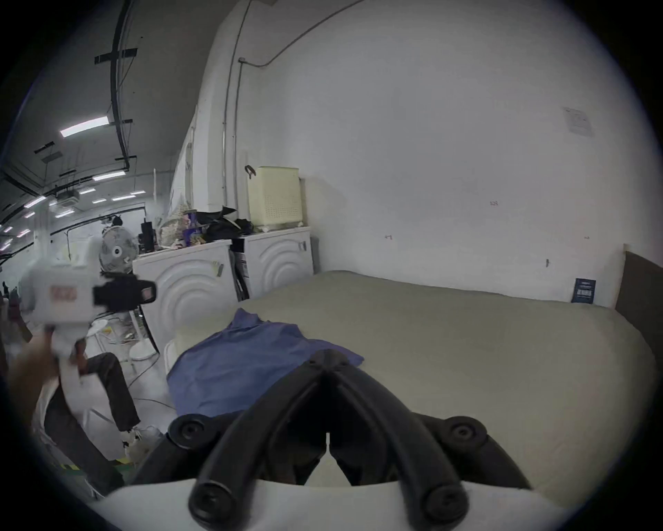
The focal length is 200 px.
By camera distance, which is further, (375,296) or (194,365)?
(375,296)

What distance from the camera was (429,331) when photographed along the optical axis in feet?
1.968

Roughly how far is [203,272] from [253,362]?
66.1cm

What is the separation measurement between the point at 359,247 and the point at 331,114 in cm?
107.5

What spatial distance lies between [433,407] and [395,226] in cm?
102.4

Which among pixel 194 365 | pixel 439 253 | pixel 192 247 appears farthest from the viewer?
pixel 439 253

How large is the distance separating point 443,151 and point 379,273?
2.847 ft

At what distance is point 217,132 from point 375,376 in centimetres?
234.1

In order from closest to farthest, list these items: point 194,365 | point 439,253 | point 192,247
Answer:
point 194,365, point 192,247, point 439,253

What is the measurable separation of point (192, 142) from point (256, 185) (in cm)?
181.2

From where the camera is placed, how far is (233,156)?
1678 mm

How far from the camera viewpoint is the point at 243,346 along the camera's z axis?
0.579 metres

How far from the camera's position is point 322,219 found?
1.559 metres

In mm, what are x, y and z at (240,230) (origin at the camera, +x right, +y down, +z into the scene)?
(-596, -234, 1179)

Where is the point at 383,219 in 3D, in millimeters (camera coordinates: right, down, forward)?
(330, -298, 1206)

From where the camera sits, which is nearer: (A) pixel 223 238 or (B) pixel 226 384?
(B) pixel 226 384

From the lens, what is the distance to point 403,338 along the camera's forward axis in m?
0.587

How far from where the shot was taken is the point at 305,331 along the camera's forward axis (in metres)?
0.681

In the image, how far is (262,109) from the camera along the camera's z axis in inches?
68.22

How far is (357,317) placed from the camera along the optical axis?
30.09 inches

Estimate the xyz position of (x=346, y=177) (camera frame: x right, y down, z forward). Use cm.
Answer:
(10.7, -63.0, 131.3)

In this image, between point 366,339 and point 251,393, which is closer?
point 251,393

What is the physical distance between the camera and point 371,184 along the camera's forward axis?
3.938ft
